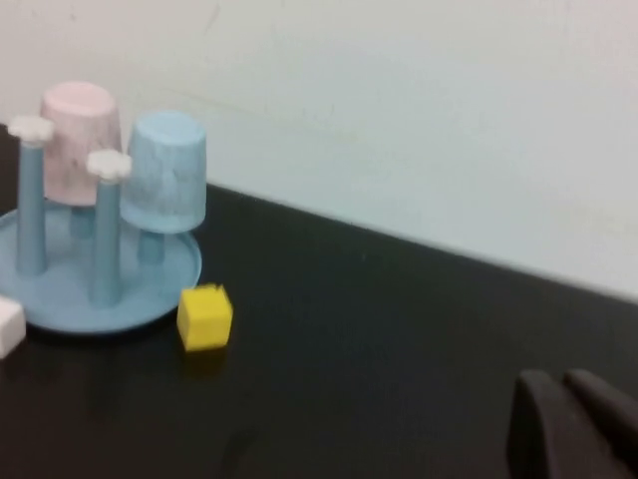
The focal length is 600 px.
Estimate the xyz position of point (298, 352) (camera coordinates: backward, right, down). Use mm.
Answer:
(-416, -9, 73)

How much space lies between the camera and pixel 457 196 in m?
0.541

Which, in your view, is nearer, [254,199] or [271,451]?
[271,451]

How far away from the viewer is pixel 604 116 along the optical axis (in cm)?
48.5

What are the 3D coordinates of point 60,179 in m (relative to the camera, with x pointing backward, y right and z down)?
(-0.401, -0.165, -0.045)

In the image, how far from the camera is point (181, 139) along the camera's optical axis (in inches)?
15.43

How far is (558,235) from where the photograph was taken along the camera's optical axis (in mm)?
544

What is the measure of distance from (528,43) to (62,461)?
0.428 m

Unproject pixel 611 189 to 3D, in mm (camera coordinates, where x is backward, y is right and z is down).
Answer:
(-515, 255, -49)

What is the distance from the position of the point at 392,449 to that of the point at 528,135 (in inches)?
11.25

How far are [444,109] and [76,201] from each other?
29.7cm

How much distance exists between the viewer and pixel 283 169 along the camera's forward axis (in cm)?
55.4

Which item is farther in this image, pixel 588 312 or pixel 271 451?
pixel 588 312

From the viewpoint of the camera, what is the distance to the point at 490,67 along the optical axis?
0.481 metres

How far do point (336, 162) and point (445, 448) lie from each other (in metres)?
0.268

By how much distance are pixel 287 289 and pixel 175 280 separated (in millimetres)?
85

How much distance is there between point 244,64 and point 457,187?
8.41 inches

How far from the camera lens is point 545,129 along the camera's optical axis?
0.498m

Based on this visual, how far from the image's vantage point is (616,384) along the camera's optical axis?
0.467m

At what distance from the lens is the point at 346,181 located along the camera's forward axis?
550 millimetres

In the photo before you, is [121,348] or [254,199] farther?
[254,199]
